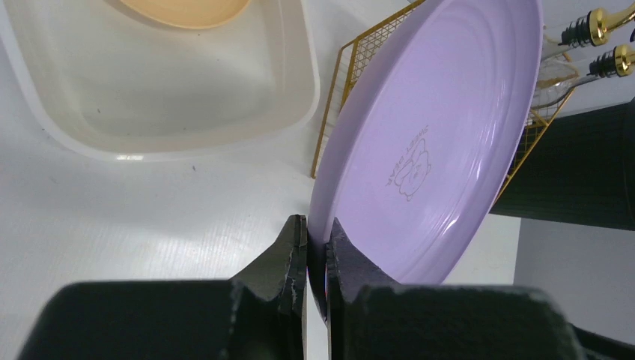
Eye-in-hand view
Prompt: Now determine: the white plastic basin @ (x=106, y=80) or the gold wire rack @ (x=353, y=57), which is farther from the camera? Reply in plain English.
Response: The gold wire rack is further.

